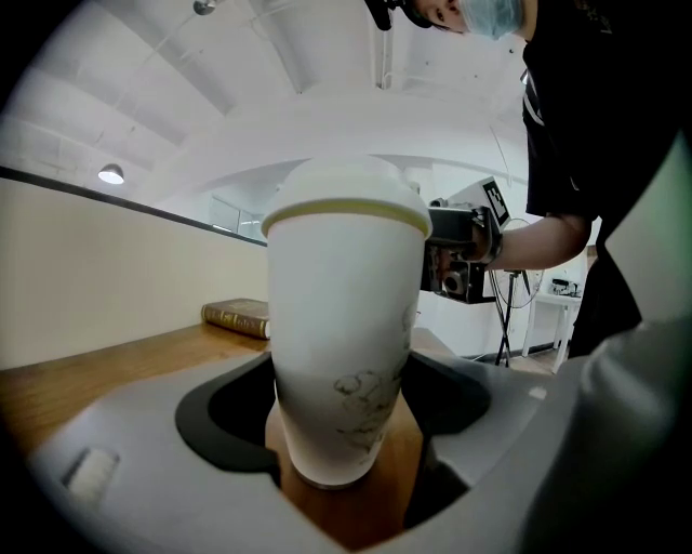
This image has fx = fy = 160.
<question>From where the camera is, is the point at x=243, y=310 the more distant one compared to the point at x=321, y=419?
1: No 2: Yes</question>
<answer>2</answer>
<question>What's farther from the viewpoint: the bottle near x=340, y=356 or the point at x=205, y=187?
1: the bottle near x=340, y=356 2: the point at x=205, y=187</question>
<answer>2</answer>
<question>Which one is deeper in the image, the point at x=250, y=134 or the point at x=348, y=210?
1: the point at x=348, y=210 2: the point at x=250, y=134</question>
<answer>2</answer>
<question>What's the as-the-crow-flies distance from the bottle near x=340, y=356 to the point at x=223, y=322?
1: 74.7 cm 2: 41.7 cm 3: 23.3 cm 4: 133.6 cm</question>
<answer>2</answer>
<question>What is the Euclidean distance between the point at x=243, y=310 and the point at x=373, y=147?
1: 405.3 cm 2: 90.6 cm 3: 191.6 cm</question>
<answer>3</answer>
